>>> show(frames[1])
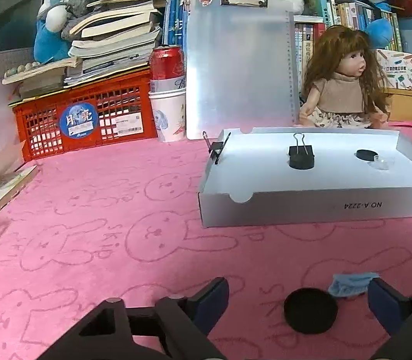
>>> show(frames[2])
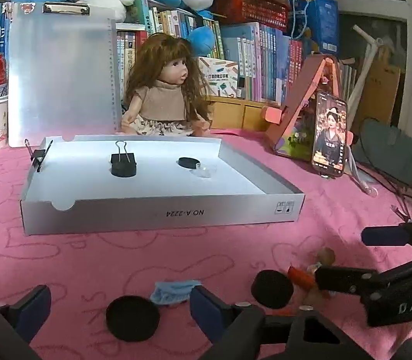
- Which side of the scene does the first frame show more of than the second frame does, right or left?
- left
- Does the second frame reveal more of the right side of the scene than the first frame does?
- yes
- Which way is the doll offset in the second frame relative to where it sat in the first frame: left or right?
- left
